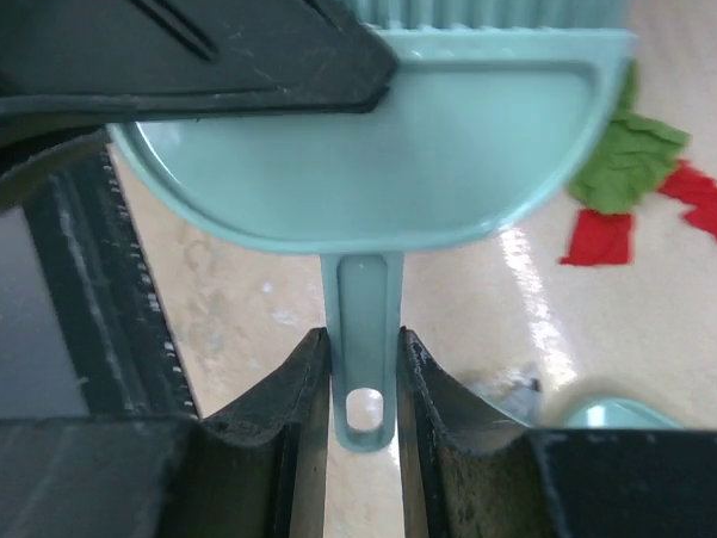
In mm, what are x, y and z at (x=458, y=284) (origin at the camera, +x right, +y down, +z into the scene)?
(83, 13, 387)

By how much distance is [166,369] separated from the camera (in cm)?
44.9

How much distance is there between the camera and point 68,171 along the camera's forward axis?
470 mm

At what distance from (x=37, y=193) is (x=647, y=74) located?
0.562 meters

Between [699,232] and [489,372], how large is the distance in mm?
191

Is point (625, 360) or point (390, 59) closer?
point (390, 59)

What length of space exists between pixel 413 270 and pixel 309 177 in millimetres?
296

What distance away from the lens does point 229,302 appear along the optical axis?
436mm

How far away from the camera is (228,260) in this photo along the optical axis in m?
0.436

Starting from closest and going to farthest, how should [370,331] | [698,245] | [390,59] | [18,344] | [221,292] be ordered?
[390,59] < [370,331] < [698,245] < [221,292] < [18,344]

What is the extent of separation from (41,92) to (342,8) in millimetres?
61

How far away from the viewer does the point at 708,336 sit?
34.3cm

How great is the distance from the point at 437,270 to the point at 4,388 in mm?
464

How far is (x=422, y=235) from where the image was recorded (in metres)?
0.114

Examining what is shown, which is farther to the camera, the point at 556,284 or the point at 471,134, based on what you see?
the point at 556,284

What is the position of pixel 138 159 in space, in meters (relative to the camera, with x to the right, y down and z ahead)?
(-0.047, -0.023, 0.102)

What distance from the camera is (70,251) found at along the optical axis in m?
0.468

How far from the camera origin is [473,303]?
0.385 metres

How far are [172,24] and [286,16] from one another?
0.023 meters

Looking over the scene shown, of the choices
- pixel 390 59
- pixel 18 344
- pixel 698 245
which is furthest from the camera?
pixel 18 344

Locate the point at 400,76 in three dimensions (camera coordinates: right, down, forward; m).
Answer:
(0.008, -0.039, 0.096)

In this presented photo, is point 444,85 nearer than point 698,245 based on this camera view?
Yes

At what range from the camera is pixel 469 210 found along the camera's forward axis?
110mm
